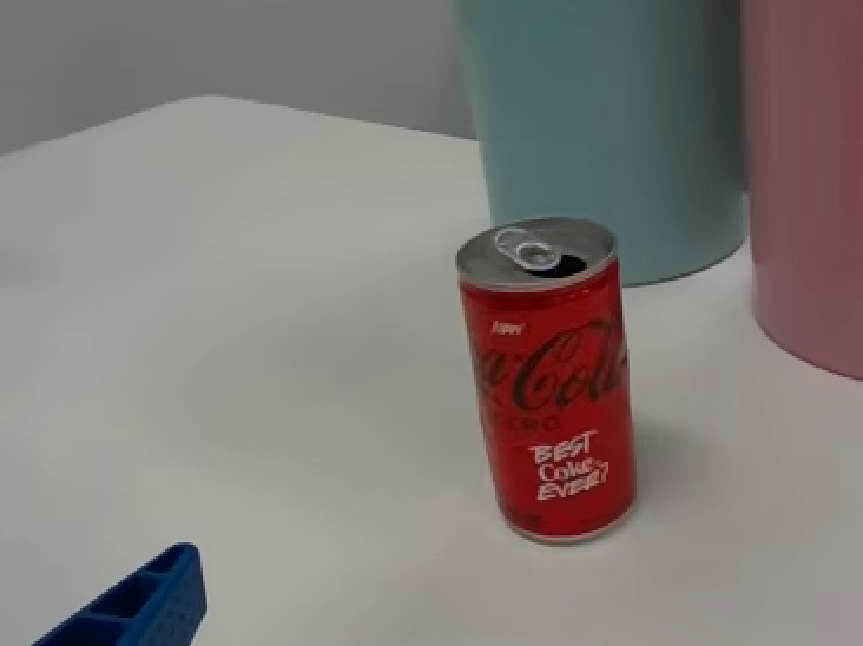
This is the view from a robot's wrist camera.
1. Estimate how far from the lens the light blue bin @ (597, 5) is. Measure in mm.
About 422mm.
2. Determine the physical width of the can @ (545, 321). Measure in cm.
Roughly 4.9cm.
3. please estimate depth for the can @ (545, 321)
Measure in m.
0.282m, roughly.
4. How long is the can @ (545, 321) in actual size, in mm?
About 112mm, I think.
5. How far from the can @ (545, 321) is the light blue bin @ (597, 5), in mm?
Just about 200mm.
